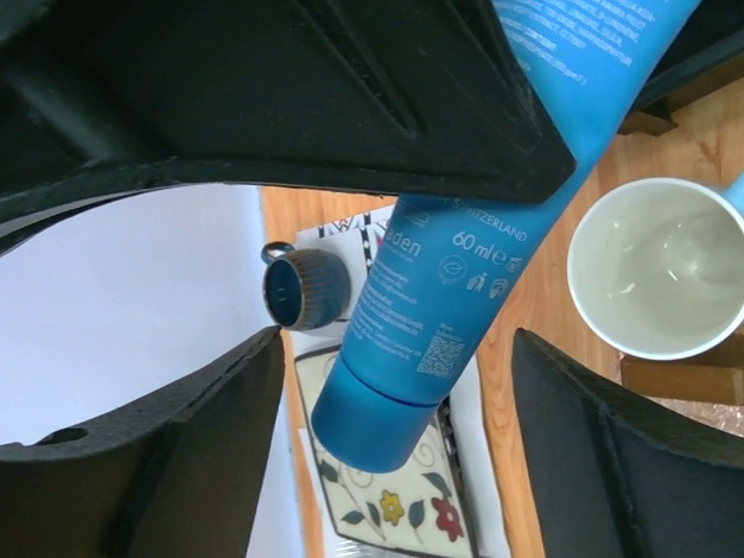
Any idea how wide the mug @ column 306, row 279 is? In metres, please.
roughly 0.094 metres

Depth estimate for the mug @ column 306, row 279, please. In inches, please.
Looks like 19.9 inches.

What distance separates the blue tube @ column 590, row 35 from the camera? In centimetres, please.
I'd say 9.4 centimetres.

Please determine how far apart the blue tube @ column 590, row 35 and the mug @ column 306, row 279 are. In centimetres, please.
Just about 43.3 centimetres.

